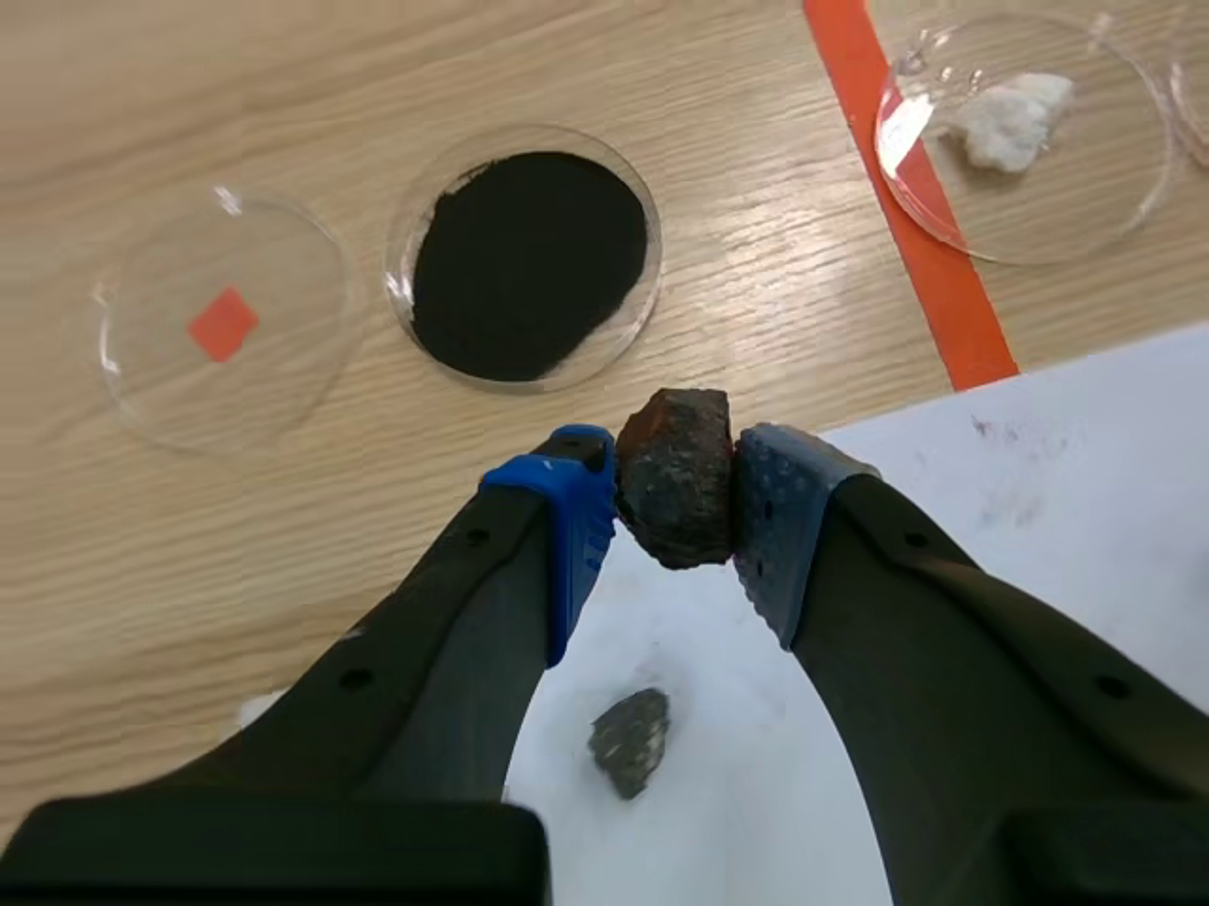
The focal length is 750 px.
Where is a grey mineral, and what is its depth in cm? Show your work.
Location: (631, 737)
Edge pixels: (601, 769), (669, 718)
Apparent size = sqrt((669 - 601)^2 + (769 - 718)^2) = 85 px
Physical size: about 2.2 cm
Depth = focal length * physical size / apparent size = 750 * 2.2 / 85 = 19.4 cm
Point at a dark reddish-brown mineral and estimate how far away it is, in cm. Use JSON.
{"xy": [677, 478], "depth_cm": 13.3}
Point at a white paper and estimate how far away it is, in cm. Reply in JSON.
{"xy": [1030, 501], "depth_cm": 21.3}
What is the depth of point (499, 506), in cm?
11.1
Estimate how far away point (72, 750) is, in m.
0.222
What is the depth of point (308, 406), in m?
0.240
